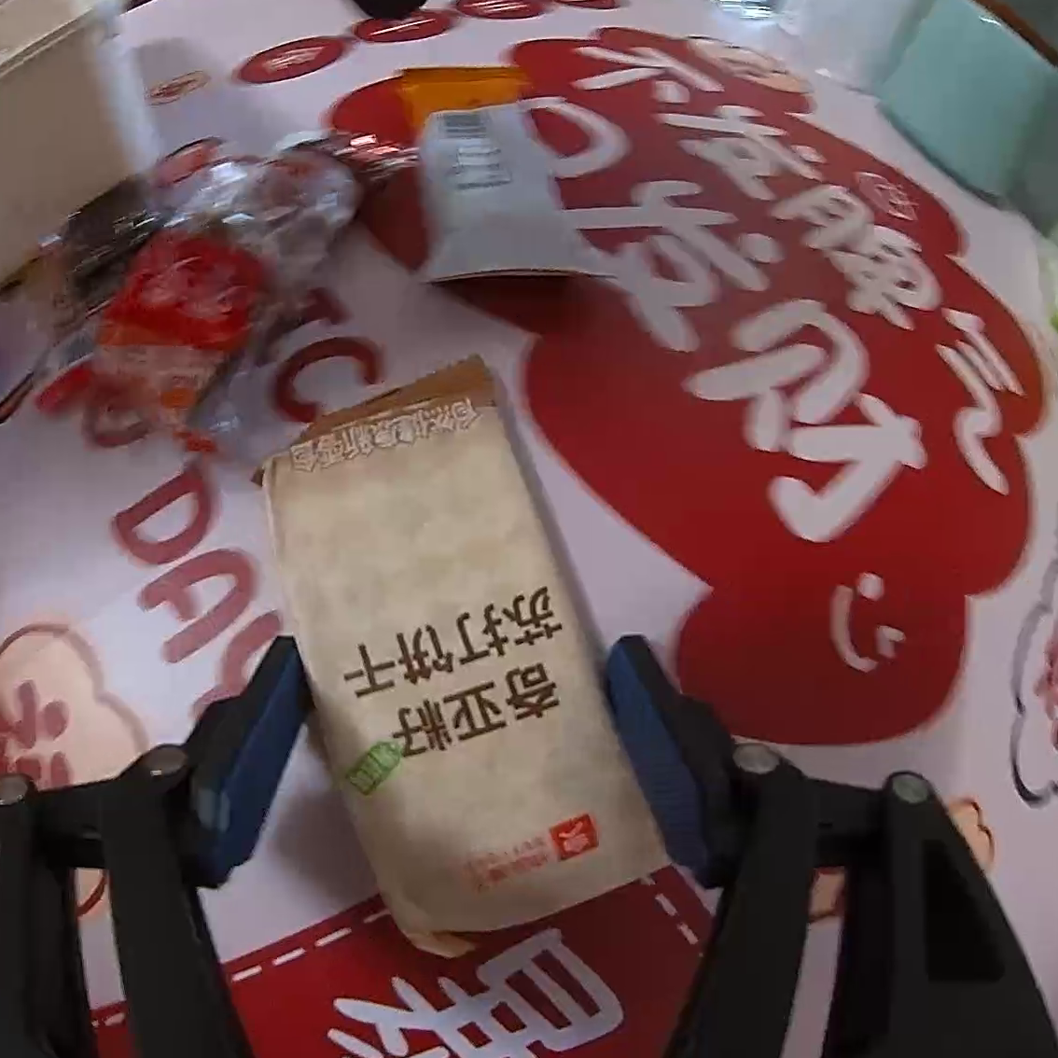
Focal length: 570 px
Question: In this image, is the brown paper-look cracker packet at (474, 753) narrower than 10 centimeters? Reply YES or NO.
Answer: YES

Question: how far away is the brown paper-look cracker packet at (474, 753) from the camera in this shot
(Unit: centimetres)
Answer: 10.4 centimeters

